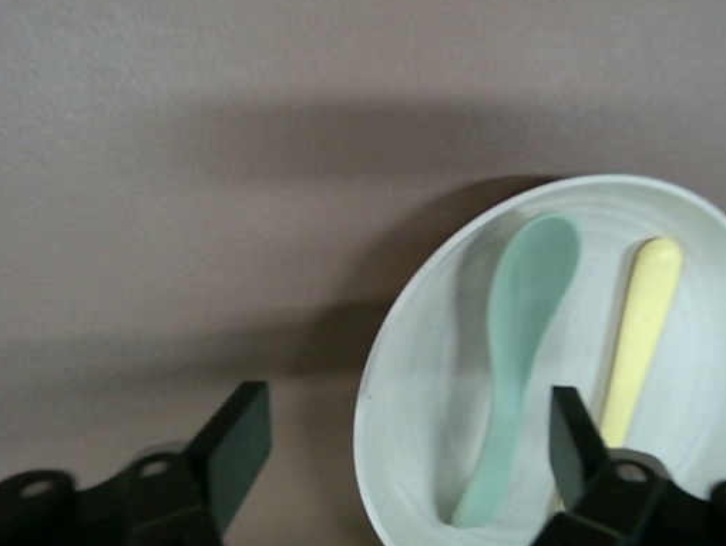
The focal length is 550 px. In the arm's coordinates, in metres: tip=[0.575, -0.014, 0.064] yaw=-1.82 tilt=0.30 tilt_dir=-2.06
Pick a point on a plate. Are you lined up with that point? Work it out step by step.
Plate: pixel (703, 404)
Spot straight below the gripper: (381, 360)
Gap right in the image ≈ 0.165 m
Gap up in the image ≈ -0.053 m
Image right, in the arm's axes = (cos(yaw), sin(yaw)) = (cos(-1.82), sin(-1.82)) = (-0.247, -0.969)
Image up, in the arm's axes = (-sin(yaw), cos(yaw)) = (0.969, -0.247)
Move = gap right × image right + gap up × image up = 0.165 × (-0.247, -0.969) + (-0.053) × (0.969, -0.247) = (-0.092, -0.147) m
Goal = tip + move = (0.575, -0.014) + (-0.092, -0.147) = (0.483, -0.161) m
Distance to move = √((-0.092)² + (-0.147)²) = 0.173 m
Lined up (within 0.02 m)? 0.173 ≥ 0.02, so no
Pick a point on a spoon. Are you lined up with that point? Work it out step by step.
Spoon: pixel (535, 268)
Spot straight below the gripper: (381, 360)
Gap right in the image ≈ 0.066 m
Gap up in the image ≈ 0.029 m
Image right, in the arm's axes = (cos(yaw), sin(yaw)) = (cos(-1.82), sin(-1.82)) = (-0.247, -0.969)
Image up, in the arm's axes = (-sin(yaw), cos(yaw)) = (0.969, -0.247)
Move = gap right × image right + gap up × image up = 0.066 × (-0.247, -0.969) + 0.029 × (0.969, -0.247) = (0.012, -0.071) m
Goal = tip + move = (0.575, -0.014) + (0.012, -0.071) = (0.587, -0.085) m
Distance to move = √(0.012² + (-0.071)²) = 0.072 m
Lined up (within 0.02 m)? 0.072 ≥ 0.02, so no
